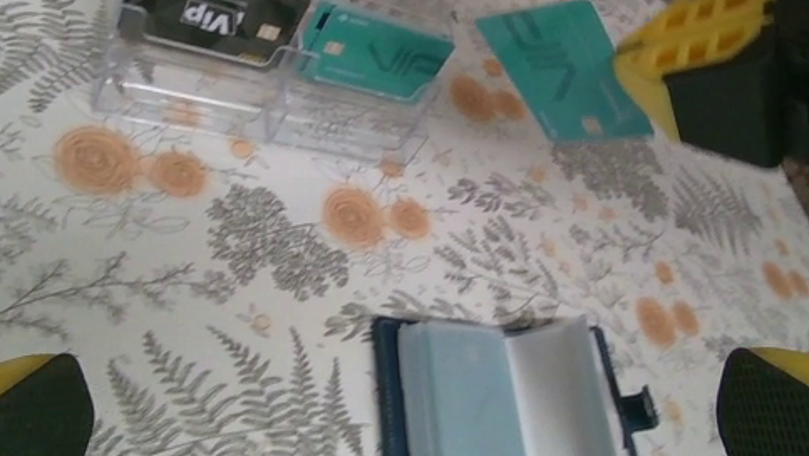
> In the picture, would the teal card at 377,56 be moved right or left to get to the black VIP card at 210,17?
left
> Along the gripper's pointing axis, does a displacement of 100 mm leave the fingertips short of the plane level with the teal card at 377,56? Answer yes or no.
Yes
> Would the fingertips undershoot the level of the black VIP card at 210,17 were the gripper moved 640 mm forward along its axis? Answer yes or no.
No
